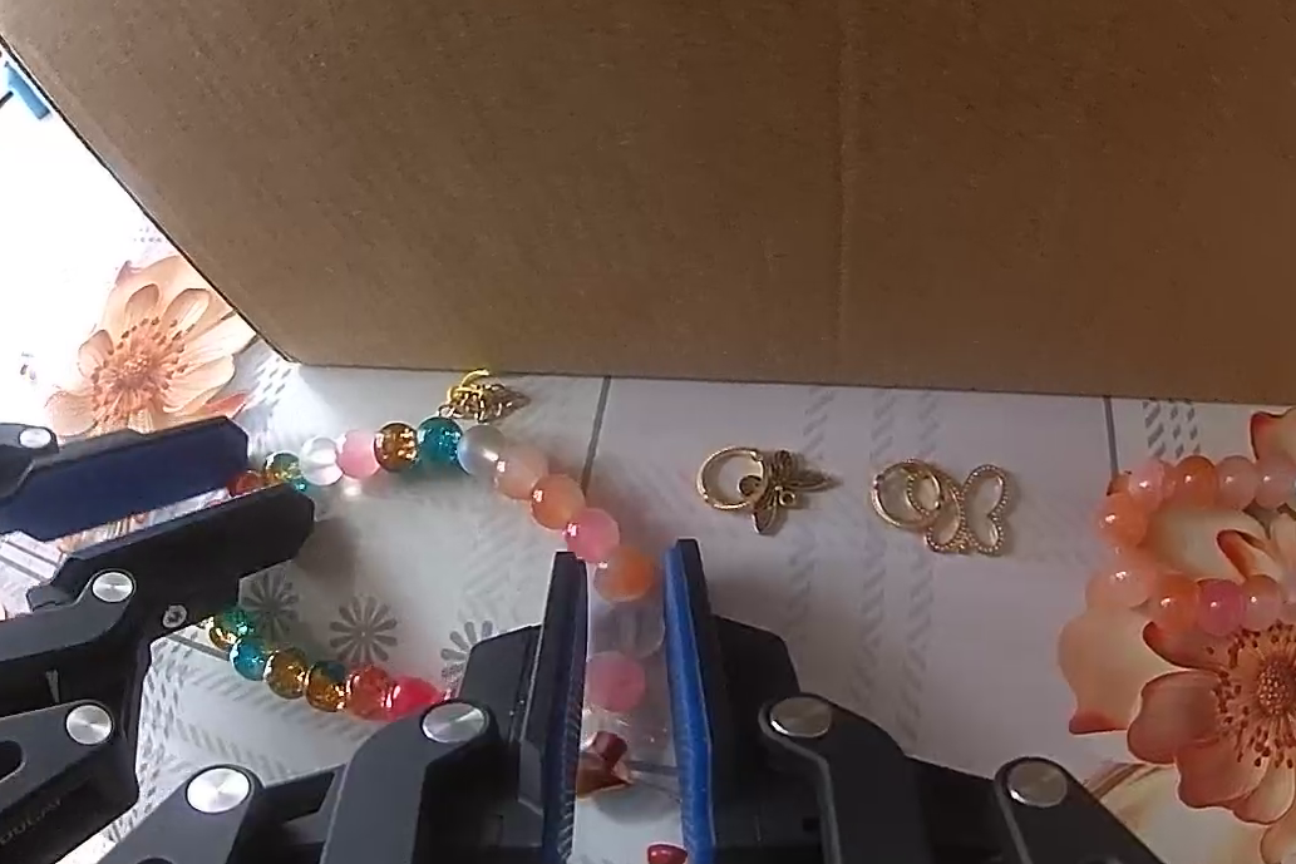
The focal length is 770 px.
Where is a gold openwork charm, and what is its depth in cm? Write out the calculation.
Pixel: (777, 484)
Opposite edges: (709, 458), (801, 506)
Size in pixels = √((801 − 709)² + (506 − 458)²) = 104 px
Physical size ≈ 1.9 cm
Distance = focal length × physical size ÷ size in pixels = 770 × 1.9 ÷ 104 = 14.1 cm
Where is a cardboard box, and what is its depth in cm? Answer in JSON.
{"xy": [875, 3], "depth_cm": 6.9}
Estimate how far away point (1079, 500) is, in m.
0.121
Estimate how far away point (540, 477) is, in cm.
14.0
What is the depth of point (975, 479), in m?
0.128
